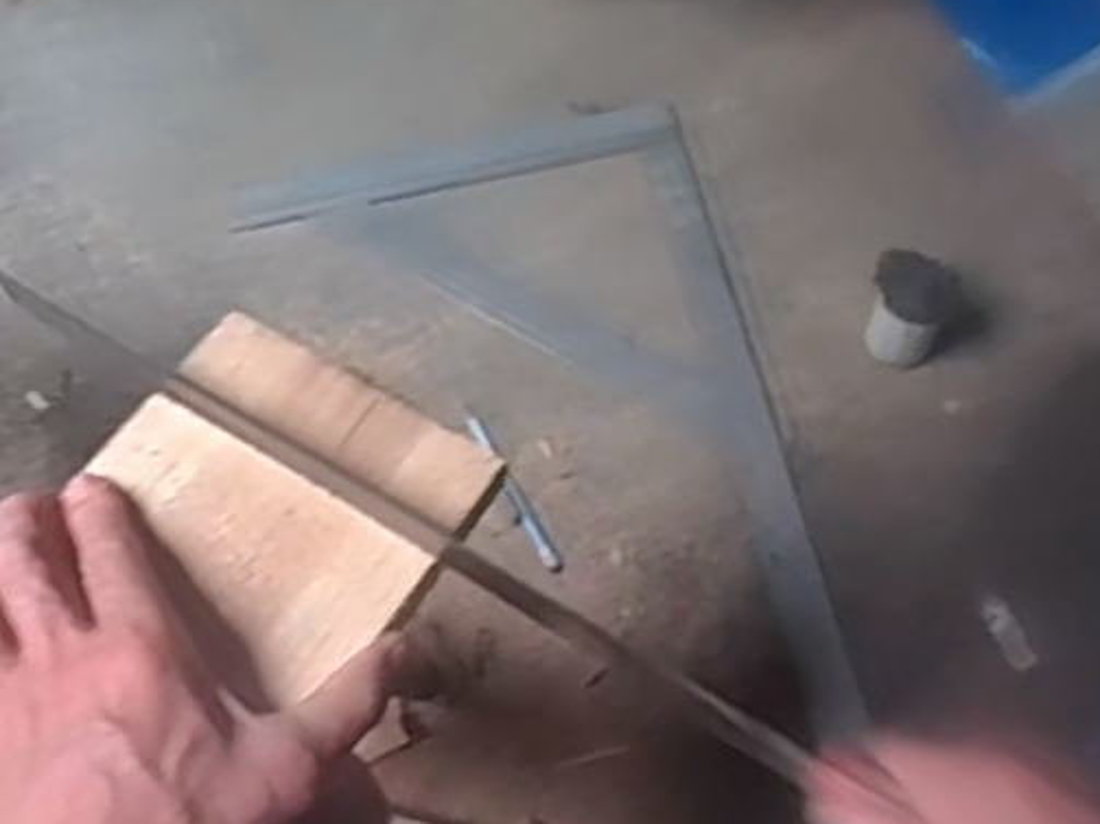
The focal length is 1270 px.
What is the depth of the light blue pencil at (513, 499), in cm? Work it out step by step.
Edges: (464, 409), (559, 573)
Actual span across the line of sight ≈ 14.7 cm
Span in pixels = √((559 - 464)² + (573 - 409)²) = 190 px
Distance = focal length × actual span / span in pixels = 1270 × 14.7 / 190 = 98.3 cm
